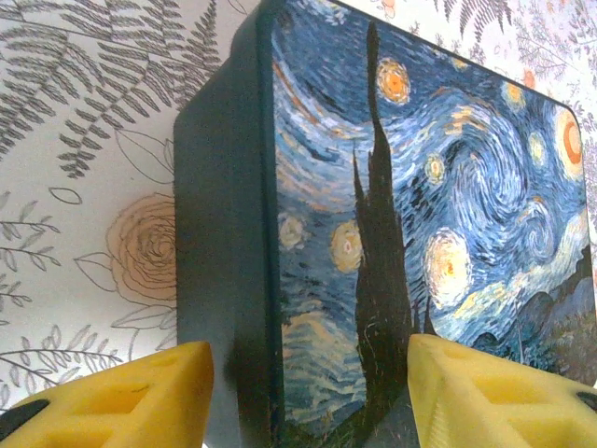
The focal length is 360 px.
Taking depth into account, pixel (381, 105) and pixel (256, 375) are 7 cm apart.
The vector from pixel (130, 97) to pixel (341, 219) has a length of 9 cm.
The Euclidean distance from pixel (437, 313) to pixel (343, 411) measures 4 cm.
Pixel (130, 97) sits 13 cm from the camera.
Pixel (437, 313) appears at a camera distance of 10 cm.
